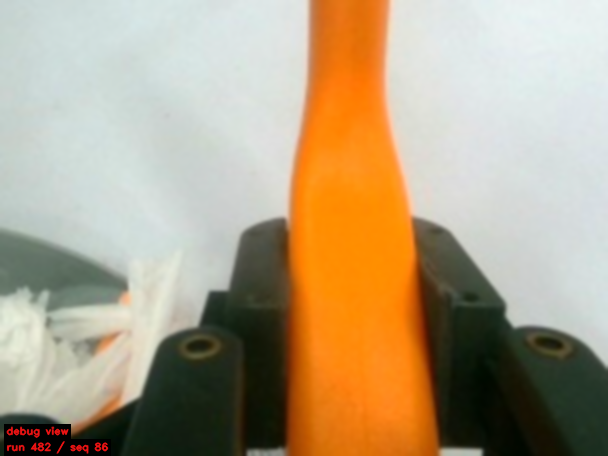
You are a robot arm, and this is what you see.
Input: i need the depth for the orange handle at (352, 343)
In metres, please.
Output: around 0.079 m
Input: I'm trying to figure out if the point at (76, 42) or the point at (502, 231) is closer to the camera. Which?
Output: the point at (502, 231)
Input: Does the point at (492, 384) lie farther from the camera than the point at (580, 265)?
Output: no
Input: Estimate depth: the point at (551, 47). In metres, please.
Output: around 0.232 m
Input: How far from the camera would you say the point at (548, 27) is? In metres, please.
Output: around 0.239 m
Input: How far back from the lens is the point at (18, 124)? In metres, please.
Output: around 0.234 m
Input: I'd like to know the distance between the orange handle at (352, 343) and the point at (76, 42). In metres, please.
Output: around 0.248 m
